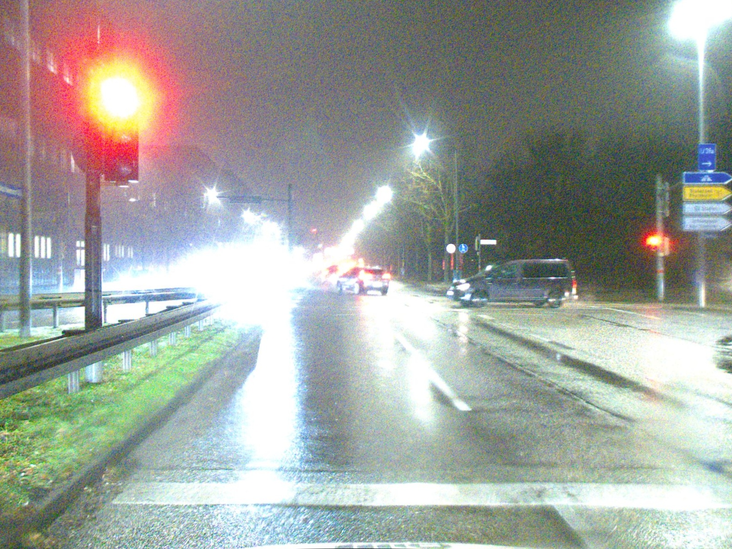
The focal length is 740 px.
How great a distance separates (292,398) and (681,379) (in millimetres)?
5618

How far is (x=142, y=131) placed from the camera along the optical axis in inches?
342

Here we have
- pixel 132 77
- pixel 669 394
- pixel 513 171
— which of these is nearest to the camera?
pixel 132 77

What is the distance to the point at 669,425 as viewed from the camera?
7614 millimetres

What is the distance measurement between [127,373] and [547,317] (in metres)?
15.2

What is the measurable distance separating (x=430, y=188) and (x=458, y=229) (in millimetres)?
4606

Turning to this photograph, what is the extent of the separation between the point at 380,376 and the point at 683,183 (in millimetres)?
19441

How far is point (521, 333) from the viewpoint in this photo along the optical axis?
56.6 ft

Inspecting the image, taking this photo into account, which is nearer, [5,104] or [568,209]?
[5,104]

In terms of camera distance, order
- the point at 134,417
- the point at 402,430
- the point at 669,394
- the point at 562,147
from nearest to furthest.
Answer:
the point at 134,417 < the point at 402,430 < the point at 669,394 < the point at 562,147

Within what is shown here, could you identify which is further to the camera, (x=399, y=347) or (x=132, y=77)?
(x=399, y=347)

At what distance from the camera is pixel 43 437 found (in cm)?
553

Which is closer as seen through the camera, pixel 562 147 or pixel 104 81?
pixel 104 81

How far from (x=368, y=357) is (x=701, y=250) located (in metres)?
44.4

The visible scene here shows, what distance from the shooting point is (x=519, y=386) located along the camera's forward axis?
10183 mm

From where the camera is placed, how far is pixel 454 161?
54452 millimetres

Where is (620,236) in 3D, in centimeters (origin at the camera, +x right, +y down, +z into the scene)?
(1931, -278, 5646)

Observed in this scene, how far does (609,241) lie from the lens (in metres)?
56.7

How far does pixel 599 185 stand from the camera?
54.1 meters

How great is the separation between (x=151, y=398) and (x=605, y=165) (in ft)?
173

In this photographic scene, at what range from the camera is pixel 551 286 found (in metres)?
27.9

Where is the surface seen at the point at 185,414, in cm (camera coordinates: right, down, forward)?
(-190, 141, 776)

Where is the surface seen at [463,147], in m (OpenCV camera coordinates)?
(7.40, -9.22, 56.07)
